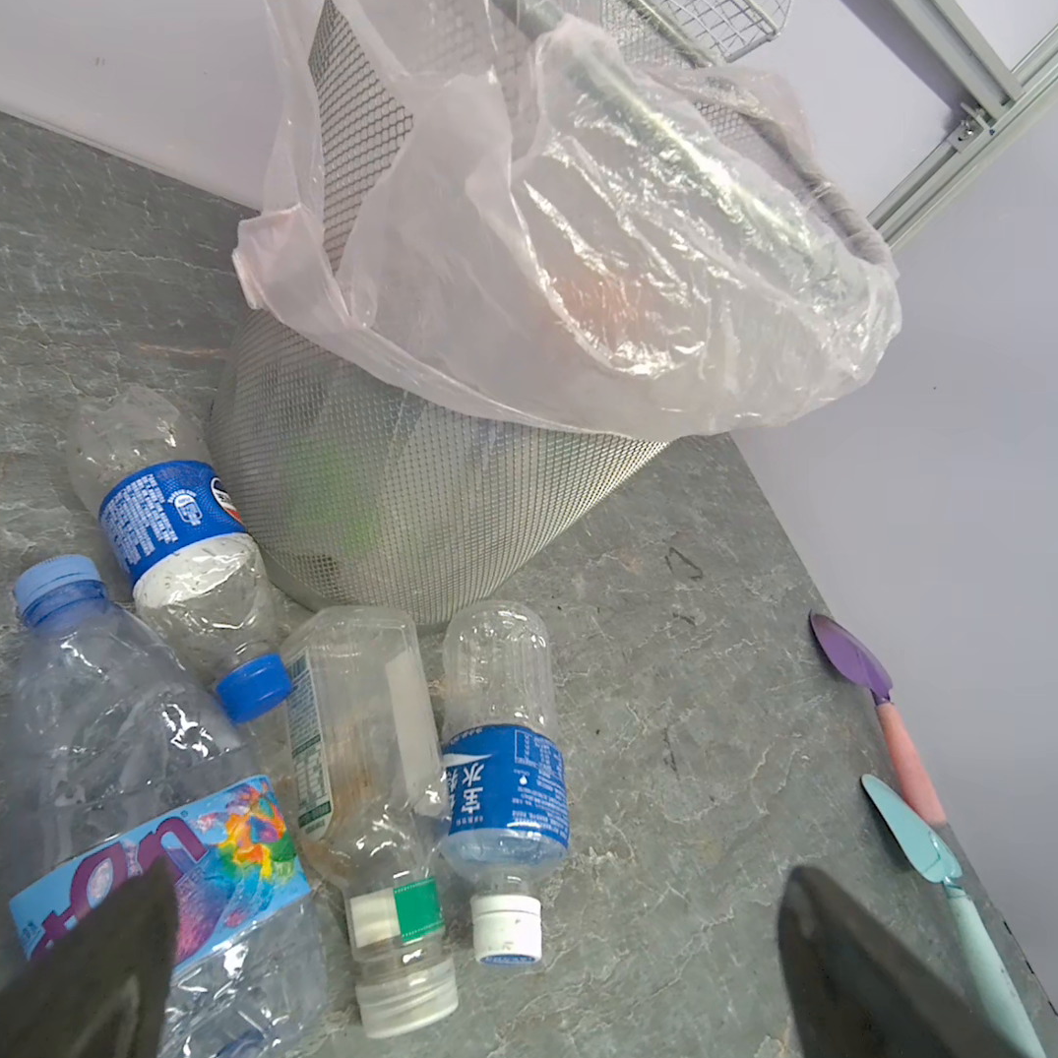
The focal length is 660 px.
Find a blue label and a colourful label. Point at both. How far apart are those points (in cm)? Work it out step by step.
Blue label: pixel (503, 764), depth ≈ 31.4 cm
Colourful label: pixel (168, 506), depth ≈ 29.8 cm
Gap in the image plane ≈ 18.9 cm
Depth gap = 31.4 - 29.8 = 1.6 cm
Straight-line distance = sqrt(gap in the image plane^2 + depth gap^2) = sqrt(18.9^2 + 1.6^2) = 19.0 cm
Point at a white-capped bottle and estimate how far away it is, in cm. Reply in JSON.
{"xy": [510, 830], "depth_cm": 29.8}
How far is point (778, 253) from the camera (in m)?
0.19
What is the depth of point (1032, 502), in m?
0.65
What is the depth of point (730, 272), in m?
0.18
